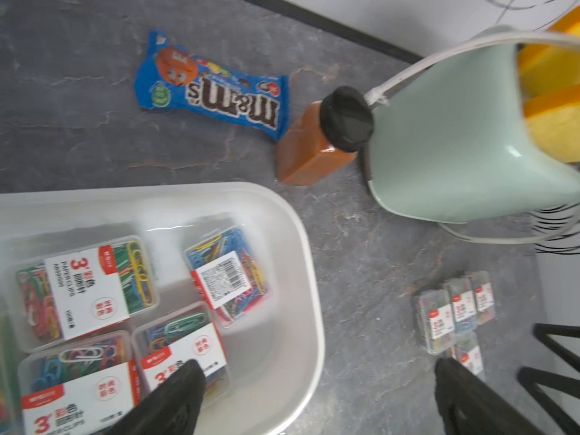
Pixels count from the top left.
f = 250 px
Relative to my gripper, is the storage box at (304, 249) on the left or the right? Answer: Left
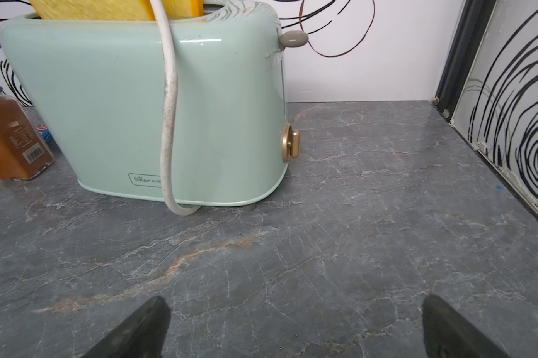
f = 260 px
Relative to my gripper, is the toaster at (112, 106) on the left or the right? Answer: Left
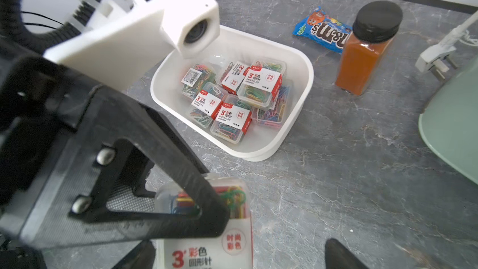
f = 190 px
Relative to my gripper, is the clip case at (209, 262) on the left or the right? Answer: Left
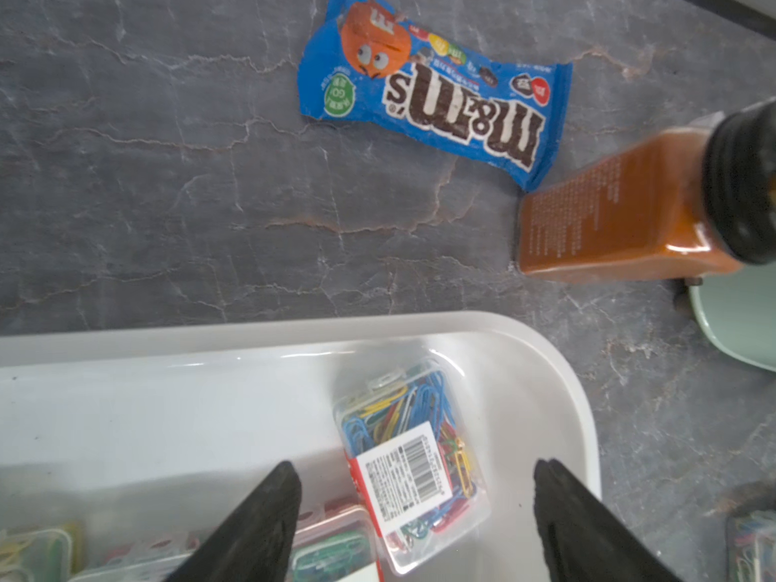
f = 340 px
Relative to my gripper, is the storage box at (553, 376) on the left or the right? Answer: Right
